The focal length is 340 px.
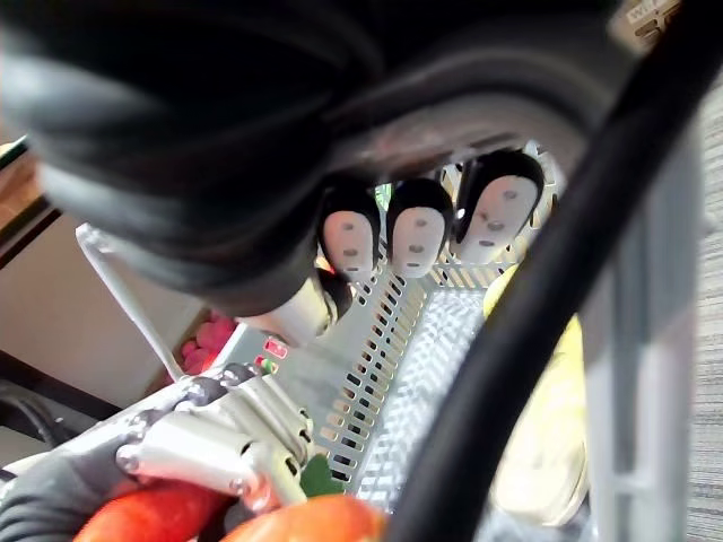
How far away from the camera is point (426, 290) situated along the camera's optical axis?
378 millimetres

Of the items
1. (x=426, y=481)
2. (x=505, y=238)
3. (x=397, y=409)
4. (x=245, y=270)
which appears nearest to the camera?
(x=426, y=481)

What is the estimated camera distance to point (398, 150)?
0.225 feet

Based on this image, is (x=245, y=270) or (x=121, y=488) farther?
(x=121, y=488)

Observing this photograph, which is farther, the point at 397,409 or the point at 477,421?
the point at 397,409

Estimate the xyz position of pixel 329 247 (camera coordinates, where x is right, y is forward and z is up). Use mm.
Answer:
(-6, 95, 10)

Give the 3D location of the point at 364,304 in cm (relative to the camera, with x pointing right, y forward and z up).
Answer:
(1.1, 32.4, -1.9)

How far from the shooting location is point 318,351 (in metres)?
0.292

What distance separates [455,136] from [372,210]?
0.091 ft

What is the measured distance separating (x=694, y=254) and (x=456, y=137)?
4.8 centimetres

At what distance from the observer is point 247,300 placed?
0.080m

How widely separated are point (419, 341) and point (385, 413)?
8.1 cm

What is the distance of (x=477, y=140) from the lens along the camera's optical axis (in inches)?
2.64

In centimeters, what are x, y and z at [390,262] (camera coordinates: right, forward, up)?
(1.2, 10.6, 0.7)

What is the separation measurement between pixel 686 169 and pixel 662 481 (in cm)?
8.4

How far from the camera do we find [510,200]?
0.085m

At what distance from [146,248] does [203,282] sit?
12 millimetres

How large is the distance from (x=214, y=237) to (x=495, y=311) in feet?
0.162

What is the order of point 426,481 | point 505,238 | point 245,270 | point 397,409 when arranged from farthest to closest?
point 397,409, point 505,238, point 245,270, point 426,481

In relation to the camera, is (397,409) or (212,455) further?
(397,409)

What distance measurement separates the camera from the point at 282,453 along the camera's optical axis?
139 mm

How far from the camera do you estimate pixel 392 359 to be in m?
0.352

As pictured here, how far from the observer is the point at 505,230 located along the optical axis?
97 mm
